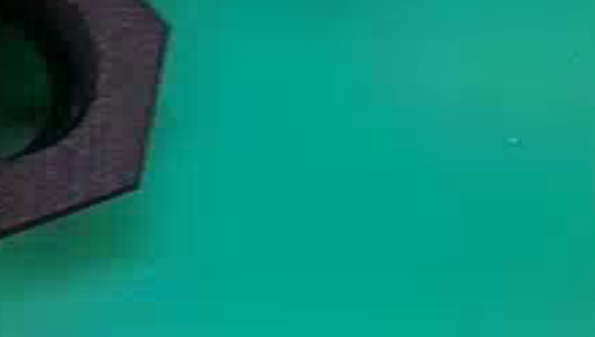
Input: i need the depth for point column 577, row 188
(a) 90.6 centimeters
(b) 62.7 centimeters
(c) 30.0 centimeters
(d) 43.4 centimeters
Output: d
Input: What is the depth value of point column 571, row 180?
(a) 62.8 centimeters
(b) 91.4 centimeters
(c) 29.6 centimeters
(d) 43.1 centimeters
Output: d
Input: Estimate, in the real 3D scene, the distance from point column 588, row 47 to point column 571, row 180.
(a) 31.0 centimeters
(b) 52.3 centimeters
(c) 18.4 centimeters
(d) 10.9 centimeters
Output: d
